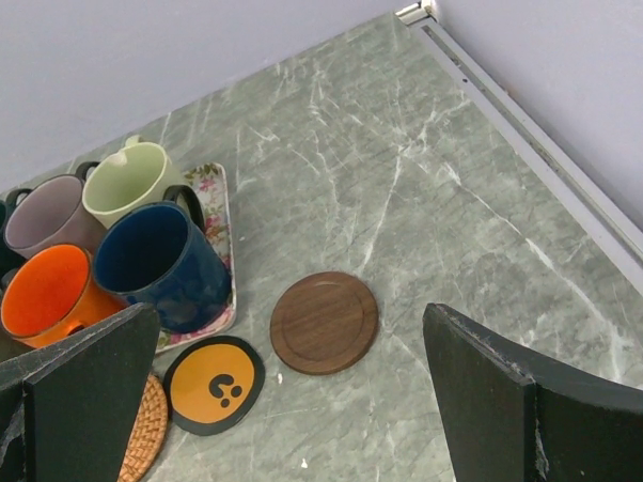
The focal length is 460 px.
Operator: By how much, and which way, is the dark brown coaster at pixel (326, 310) off to the side of the gripper?
Robot: 2.0 centimeters to the right to line up with the dark brown coaster at pixel (326, 310).
Operator: So is the orange cup left of the fingers, or right of them?
Robot: For the orange cup, it's left.
Operator: What is the current distance between the fingertips and the tan woven coaster at pixel (150, 430)?
Robot: It measures 27.5 centimeters.
